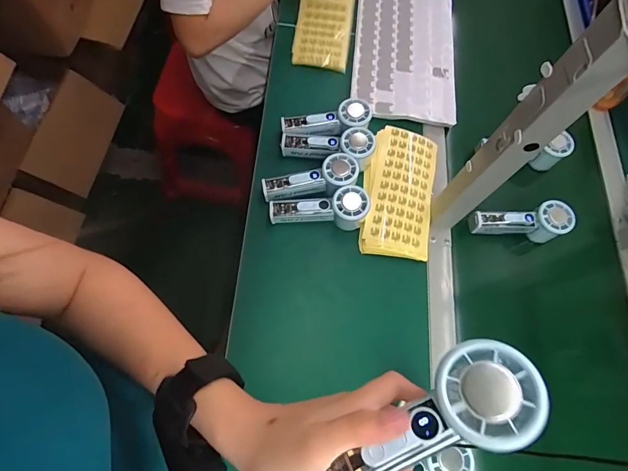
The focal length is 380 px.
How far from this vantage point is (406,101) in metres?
0.71

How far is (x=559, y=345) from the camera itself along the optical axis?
2.662 ft

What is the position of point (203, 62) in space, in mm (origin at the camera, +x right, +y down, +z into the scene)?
(-233, -363, 806)

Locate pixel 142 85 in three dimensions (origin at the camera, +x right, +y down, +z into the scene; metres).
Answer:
(-0.640, -0.562, 1.433)

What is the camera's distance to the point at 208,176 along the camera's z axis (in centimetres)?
143.2

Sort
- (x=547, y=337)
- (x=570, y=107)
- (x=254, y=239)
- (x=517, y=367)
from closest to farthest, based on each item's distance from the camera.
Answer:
(x=517, y=367) → (x=570, y=107) → (x=254, y=239) → (x=547, y=337)

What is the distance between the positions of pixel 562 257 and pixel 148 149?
54.85 inches

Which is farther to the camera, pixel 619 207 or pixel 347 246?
pixel 619 207

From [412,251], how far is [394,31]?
1.567ft

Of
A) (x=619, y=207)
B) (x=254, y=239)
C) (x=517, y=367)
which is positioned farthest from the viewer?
(x=619, y=207)

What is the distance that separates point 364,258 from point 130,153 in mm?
1207

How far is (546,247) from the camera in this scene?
0.86 metres

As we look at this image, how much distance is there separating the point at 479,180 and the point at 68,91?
1.13 m

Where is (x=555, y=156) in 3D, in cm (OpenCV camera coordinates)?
(42.6, -14.0, 67.6)

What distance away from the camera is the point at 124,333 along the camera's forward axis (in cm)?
27.7

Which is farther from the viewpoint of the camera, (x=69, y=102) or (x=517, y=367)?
(x=69, y=102)

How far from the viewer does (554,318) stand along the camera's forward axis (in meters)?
0.84

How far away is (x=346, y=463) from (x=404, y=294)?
39.4 centimetres

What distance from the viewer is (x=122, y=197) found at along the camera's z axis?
139.5 cm

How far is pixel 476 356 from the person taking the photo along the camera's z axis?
229 millimetres

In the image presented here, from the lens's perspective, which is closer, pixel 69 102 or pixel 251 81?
pixel 251 81

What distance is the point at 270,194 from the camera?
2.011 ft

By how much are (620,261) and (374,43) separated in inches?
23.67
